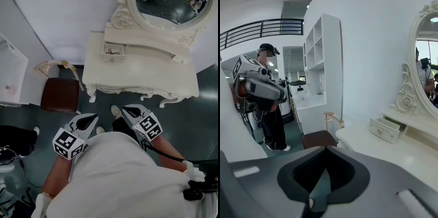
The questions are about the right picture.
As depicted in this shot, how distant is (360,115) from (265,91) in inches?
36.23

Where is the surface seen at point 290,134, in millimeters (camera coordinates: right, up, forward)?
(-865, -578, 1565)

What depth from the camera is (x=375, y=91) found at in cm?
64.8

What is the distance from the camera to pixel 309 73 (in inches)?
56.04

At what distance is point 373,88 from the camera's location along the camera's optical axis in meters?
0.667

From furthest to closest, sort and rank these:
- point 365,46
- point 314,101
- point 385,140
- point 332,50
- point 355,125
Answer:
point 314,101
point 332,50
point 365,46
point 355,125
point 385,140

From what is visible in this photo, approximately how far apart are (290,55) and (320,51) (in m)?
2.919

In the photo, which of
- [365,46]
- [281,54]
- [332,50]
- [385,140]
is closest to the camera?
[385,140]

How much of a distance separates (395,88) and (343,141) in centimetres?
56.2

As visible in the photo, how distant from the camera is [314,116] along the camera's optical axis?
0.957 m

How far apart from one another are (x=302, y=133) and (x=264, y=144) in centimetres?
87.4

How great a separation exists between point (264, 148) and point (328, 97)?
1.571 m

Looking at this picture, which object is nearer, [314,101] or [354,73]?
[354,73]

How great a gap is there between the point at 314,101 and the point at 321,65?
1.814 ft

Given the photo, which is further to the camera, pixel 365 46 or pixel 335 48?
pixel 335 48

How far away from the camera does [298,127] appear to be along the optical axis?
5.933ft

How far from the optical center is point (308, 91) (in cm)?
169.1

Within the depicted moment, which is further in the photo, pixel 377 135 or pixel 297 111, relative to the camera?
pixel 297 111

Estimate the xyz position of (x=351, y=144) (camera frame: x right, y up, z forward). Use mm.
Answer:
(117, -180, 364)

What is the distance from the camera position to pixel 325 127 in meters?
1.095

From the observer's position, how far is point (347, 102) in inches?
41.26

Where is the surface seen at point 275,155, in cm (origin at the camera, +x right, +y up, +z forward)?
(-93.1, -80.0, 102.3)

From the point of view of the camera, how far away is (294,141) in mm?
1378
